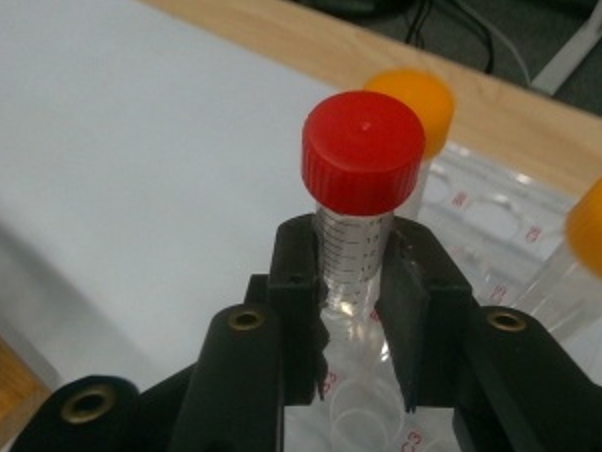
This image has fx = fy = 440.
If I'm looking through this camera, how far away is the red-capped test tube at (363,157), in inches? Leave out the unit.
2.4
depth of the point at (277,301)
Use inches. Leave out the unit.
2.9
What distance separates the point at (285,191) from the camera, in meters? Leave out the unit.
0.240
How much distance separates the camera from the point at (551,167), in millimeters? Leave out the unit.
265
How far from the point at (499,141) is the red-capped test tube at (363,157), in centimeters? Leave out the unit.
25.4
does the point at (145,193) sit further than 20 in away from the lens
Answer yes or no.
no
